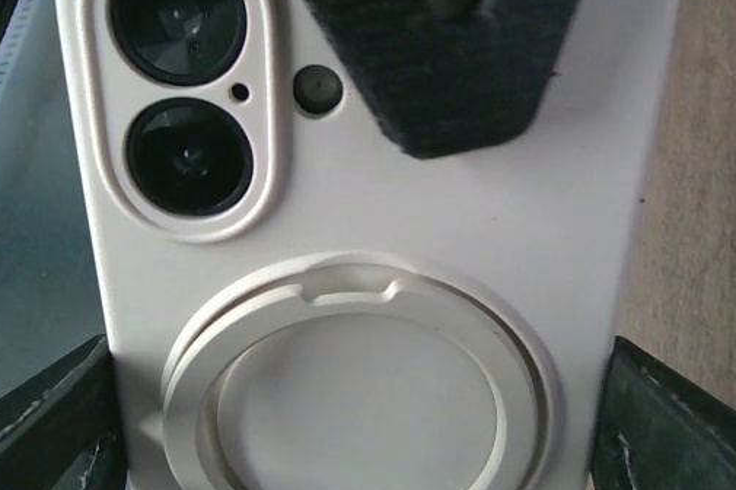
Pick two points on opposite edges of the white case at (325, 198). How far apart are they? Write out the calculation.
Physical span ≈ 7.4 cm
Endpoints: (86, 198), (639, 198)
Span in pixels = 639 - 86 = 553 px
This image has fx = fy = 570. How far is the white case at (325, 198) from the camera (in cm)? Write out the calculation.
Depth = focal length * physical span / span in pixels = 570 * 7.4 / 553 = 7.6 cm
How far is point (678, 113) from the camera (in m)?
0.257
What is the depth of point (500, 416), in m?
0.081
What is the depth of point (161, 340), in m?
0.082
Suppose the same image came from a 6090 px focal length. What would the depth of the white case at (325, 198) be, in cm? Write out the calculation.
Depth = focal length * physical span / span in pixels = 6090 * 7.4 / 553 = 81.5 cm
